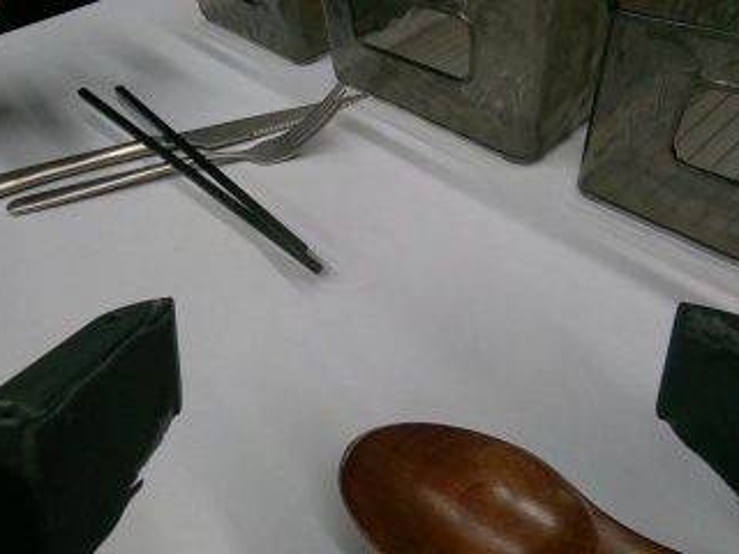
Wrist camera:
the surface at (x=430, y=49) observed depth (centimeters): 32
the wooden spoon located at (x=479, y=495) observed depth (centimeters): 12
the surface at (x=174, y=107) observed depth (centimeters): 32
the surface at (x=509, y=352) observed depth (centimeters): 17
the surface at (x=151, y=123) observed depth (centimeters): 30
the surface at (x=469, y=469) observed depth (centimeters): 13
